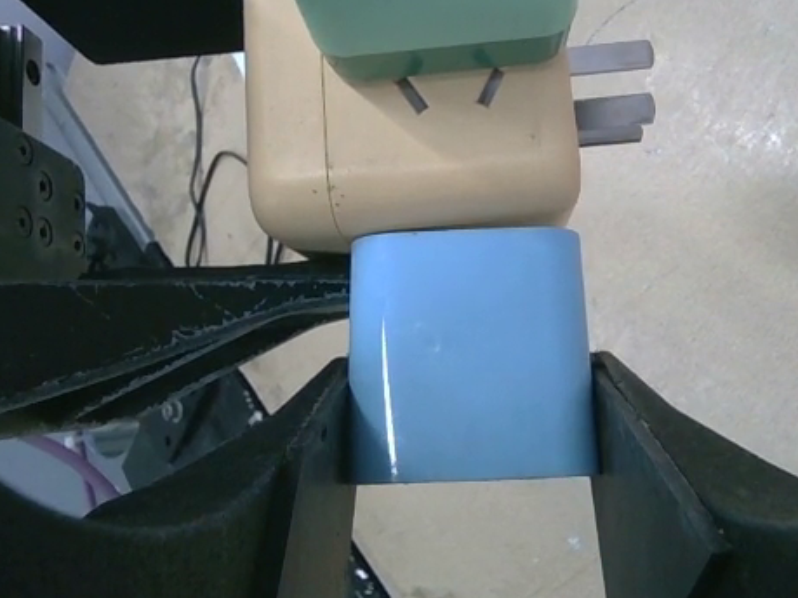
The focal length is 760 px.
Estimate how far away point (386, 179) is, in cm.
12.6
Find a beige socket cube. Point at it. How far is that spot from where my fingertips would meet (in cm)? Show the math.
Where the fingertips would meet: pixel (475, 349), depth ≈ 14.8 cm
Beige socket cube: pixel (365, 166), depth ≈ 12.7 cm
Ahead = object depth - fingertip depth = 12.7 - 14.8 = -2.1 cm
Right of the fingertips ≈ -1.8 cm
Down from the fingertips ≈ -3.4 cm
Distance = sqrt(ahead^2 + right^2 + down^2) = sqrt((-2.1)^2 + (-1.8)^2 + (-3.4)^2) = 4.4 cm
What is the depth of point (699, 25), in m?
0.28
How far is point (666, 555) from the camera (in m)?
0.08
